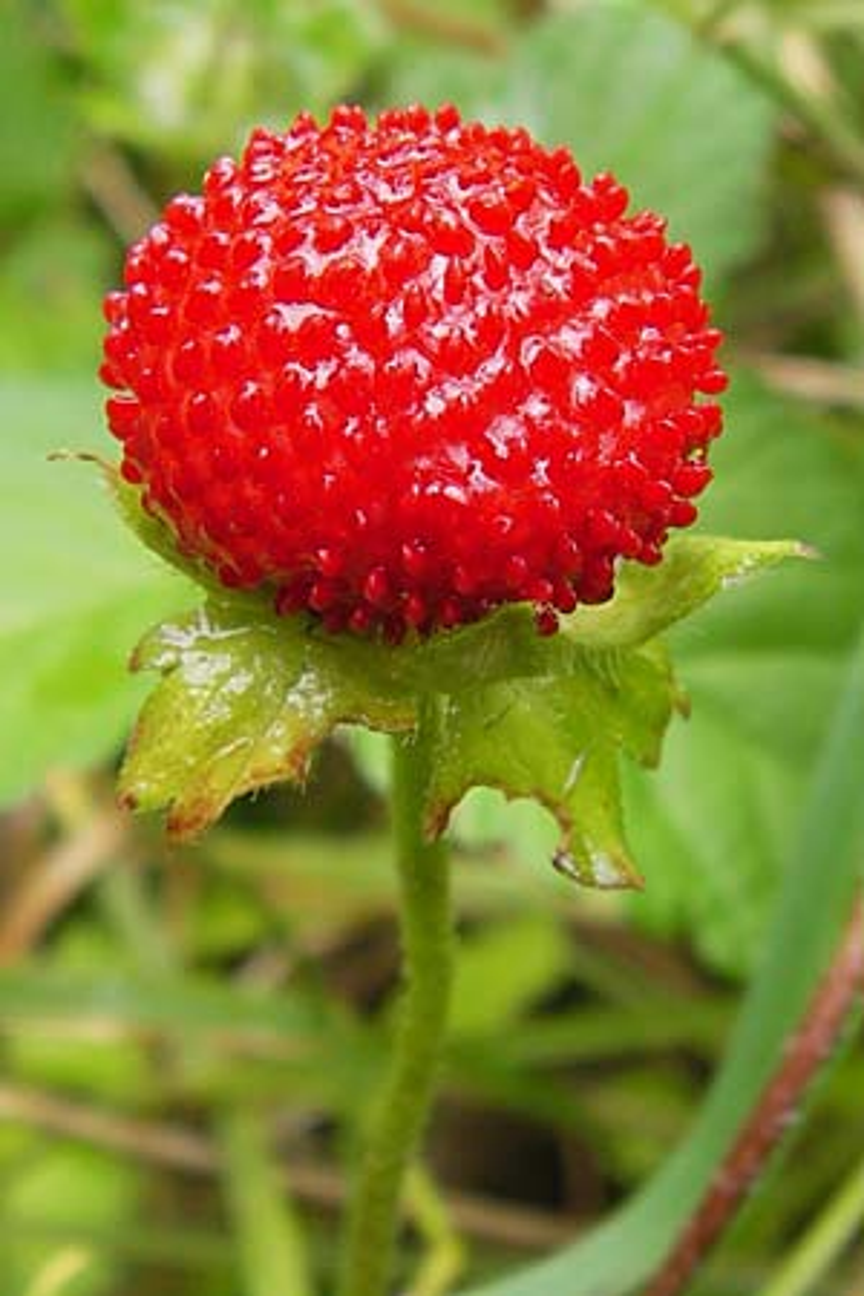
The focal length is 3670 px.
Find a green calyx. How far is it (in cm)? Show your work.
Position in the image: (465, 686)
Endpoints: (142, 715), (804, 554)
Span in pixels = √((804 - 142)² + (715 - 554)²) = 681 px
Physical span ≈ 1.5 cm
Distance = focal length × physical span / span in pixels = 3670 × 1.5 / 681 = 8.1 cm
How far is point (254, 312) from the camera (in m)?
0.077
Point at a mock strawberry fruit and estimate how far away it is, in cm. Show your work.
Position in the image: (413, 372)
Endpoints: (108, 338), (718, 413)
Span in pixels = √((718 - 108)² + (413 - 338)²) = 615 px
Physical span ≈ 1.3 cm
Distance = focal length × physical span / span in pixels = 3670 × 1.3 / 615 = 7.8 cm
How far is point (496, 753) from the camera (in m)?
0.078
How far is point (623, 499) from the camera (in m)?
0.077
